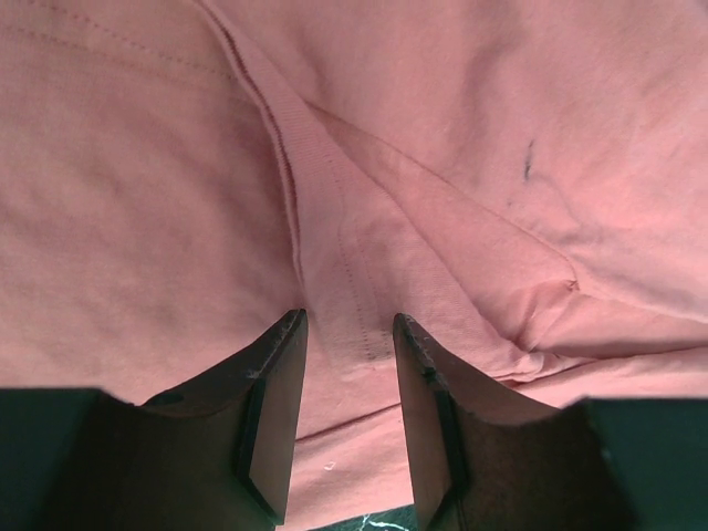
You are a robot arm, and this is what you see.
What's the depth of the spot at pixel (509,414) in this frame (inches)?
2.7
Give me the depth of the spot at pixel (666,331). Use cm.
23.3
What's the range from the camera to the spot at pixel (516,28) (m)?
0.128
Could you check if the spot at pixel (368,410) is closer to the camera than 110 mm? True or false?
false
